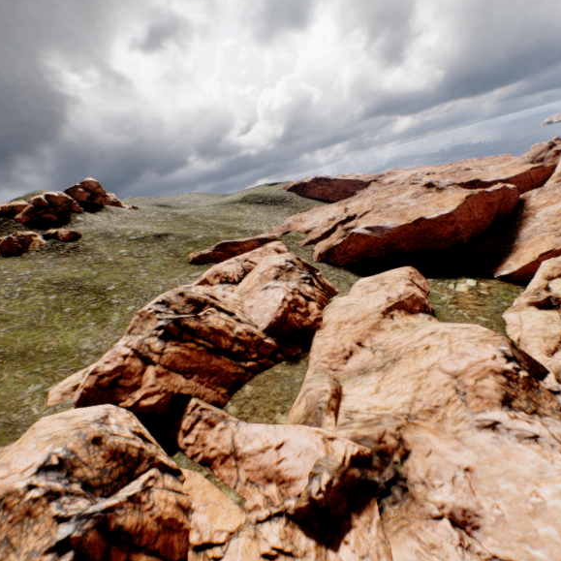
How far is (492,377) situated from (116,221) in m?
73.6

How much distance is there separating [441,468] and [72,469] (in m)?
20.3

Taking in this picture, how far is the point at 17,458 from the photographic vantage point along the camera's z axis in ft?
53.4

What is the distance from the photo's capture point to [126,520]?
1490 centimetres

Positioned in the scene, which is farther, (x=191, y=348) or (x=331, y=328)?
(x=331, y=328)

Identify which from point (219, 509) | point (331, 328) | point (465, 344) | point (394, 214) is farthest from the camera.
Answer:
point (394, 214)

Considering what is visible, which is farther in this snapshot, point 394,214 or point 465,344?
point 394,214

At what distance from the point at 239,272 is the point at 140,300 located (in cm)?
1391

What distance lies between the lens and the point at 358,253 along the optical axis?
168ft

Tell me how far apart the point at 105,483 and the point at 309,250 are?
4630 centimetres

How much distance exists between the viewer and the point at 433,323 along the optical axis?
96.0 ft

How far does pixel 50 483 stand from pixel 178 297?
722 inches

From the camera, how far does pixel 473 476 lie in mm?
17101

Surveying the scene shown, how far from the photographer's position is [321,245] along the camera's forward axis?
5691 cm

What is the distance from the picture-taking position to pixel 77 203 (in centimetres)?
6695

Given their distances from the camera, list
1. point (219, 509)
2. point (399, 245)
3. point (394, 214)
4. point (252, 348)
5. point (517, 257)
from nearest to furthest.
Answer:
point (219, 509)
point (252, 348)
point (517, 257)
point (399, 245)
point (394, 214)

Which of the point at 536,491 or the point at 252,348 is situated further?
the point at 252,348

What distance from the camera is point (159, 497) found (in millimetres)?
17133

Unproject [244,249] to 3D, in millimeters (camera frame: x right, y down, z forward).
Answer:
(-6518, -5625, 56689)

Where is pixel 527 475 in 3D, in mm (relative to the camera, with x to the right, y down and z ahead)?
(12624, 9955, 15611)

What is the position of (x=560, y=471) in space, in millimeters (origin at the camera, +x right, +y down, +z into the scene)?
(13770, 9391, 15009)

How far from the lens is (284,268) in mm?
39167

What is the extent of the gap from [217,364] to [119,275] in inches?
1142
